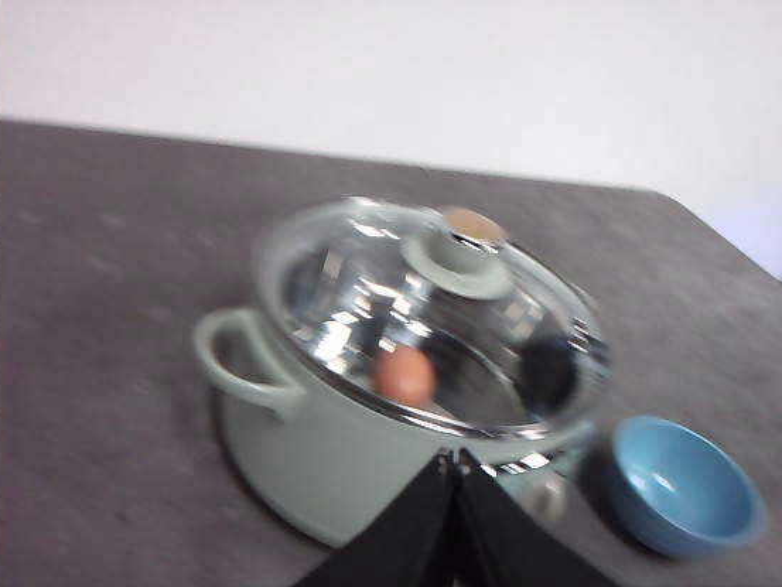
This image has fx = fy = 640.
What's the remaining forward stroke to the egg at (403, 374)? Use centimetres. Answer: 27.9 centimetres
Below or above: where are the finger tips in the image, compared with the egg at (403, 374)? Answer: Below
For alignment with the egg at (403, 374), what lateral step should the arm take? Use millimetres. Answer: Left 33 millimetres
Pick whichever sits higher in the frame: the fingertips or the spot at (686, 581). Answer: The fingertips
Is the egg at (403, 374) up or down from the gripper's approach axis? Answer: Down
